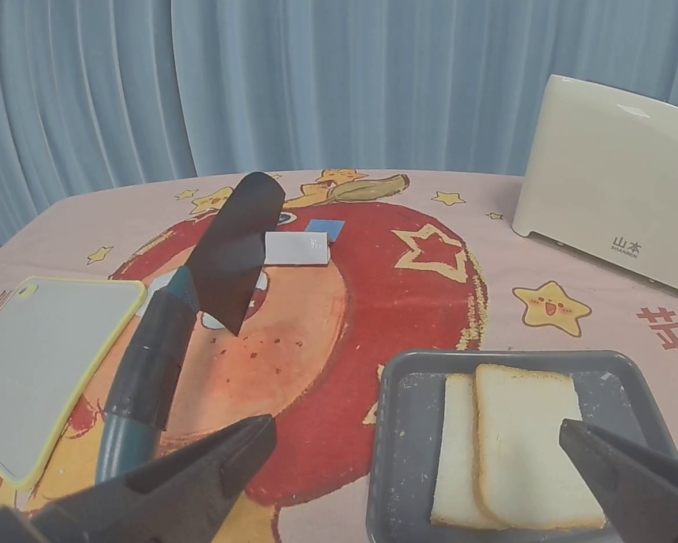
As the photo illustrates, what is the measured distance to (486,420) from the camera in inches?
4.40

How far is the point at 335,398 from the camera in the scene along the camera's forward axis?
162 millimetres

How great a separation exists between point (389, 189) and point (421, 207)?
68mm

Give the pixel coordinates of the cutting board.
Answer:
[35, 369]

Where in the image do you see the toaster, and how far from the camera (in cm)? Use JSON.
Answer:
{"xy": [639, 185], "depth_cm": 15.6}

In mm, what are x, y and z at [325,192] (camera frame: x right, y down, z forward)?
(-20, -103, 392)

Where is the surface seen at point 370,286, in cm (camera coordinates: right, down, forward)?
(2.4, 1.2, 23.3)

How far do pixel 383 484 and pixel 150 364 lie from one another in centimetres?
11.4

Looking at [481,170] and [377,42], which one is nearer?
[377,42]

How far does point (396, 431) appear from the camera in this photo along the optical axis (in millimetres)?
134

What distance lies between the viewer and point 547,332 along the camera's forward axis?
0.169m

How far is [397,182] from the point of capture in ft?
1.324

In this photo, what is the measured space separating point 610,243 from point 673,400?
15.0 cm

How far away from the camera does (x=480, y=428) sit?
11.1 centimetres

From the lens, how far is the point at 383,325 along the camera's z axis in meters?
0.199

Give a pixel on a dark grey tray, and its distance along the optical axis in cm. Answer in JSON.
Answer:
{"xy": [404, 491], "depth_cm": 11.1}

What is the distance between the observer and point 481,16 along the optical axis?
588 millimetres

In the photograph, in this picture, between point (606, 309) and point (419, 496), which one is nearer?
point (419, 496)

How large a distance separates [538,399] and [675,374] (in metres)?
0.131
